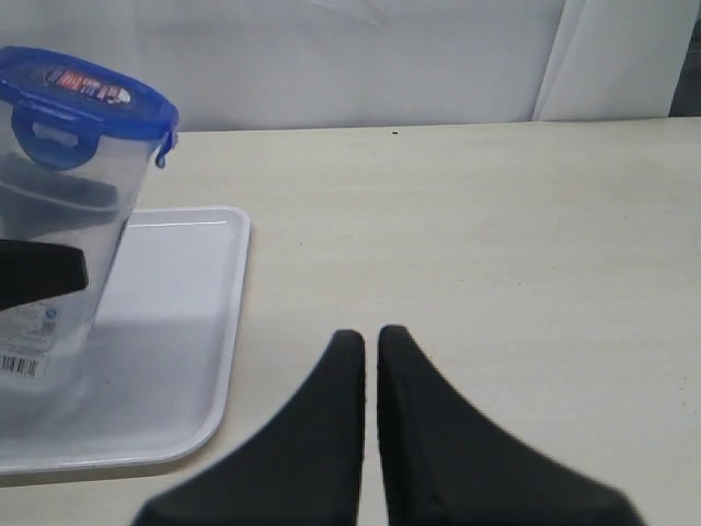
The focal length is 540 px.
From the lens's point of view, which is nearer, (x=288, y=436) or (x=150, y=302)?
(x=288, y=436)

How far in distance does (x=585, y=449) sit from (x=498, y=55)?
48.4cm

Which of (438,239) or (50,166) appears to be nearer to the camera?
(50,166)

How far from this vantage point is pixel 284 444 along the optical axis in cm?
7.0

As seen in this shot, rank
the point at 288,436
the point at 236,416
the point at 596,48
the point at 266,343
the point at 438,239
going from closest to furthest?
1. the point at 288,436
2. the point at 236,416
3. the point at 266,343
4. the point at 438,239
5. the point at 596,48

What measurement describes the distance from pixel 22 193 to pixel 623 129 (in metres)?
0.676

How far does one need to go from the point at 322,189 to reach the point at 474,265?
7.59 inches

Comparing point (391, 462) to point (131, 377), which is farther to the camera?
point (131, 377)

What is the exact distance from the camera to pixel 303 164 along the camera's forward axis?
61.9 cm

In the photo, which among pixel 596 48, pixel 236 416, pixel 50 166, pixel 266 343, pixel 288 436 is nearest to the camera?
pixel 288 436

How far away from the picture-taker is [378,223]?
0.514m

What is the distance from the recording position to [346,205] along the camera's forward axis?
0.543 metres

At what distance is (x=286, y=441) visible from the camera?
71 millimetres

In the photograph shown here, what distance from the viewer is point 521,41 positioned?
0.641 metres

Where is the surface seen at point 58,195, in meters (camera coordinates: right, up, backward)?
(-0.132, 0.021, -0.247)

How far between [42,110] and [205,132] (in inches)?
19.07

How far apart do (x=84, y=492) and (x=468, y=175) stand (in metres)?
0.454

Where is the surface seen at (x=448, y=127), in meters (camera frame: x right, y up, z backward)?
(0.128, 0.150, -0.706)

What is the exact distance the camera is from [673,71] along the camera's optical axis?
658 millimetres

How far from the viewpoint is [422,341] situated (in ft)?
1.259

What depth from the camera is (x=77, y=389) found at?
35.1 cm

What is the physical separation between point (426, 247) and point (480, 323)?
10.4 cm

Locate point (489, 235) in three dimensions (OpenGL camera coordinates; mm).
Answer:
(128, 7, -496)
